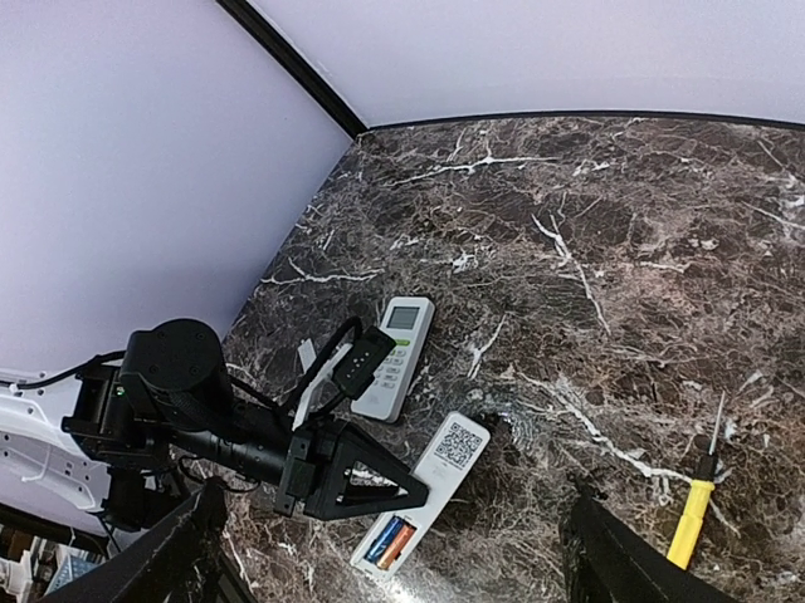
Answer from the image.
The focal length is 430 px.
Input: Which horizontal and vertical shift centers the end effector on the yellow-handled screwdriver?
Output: 19.6cm to the right; 13.8cm down
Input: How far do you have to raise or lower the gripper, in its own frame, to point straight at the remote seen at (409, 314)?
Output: 12.4cm down
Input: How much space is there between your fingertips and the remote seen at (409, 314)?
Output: about 37.1cm
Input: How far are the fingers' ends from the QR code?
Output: about 21.7cm
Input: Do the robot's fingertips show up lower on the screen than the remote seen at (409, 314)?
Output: yes
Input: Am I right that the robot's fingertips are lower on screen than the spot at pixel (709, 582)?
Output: no
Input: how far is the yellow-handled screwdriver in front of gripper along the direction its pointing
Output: about 6.4cm
